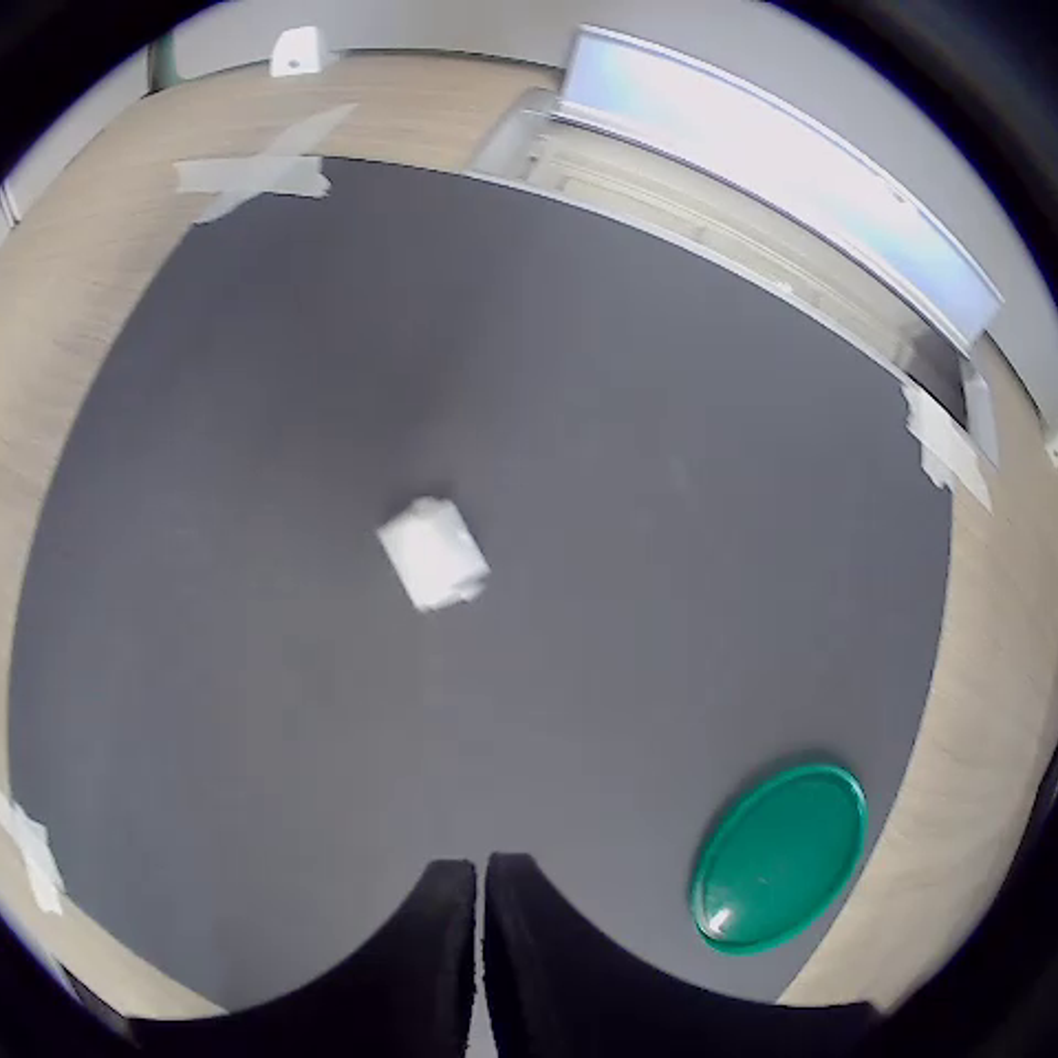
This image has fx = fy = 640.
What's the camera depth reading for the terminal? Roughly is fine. about 0.18 m
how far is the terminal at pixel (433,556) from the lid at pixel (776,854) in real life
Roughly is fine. about 0.17 m
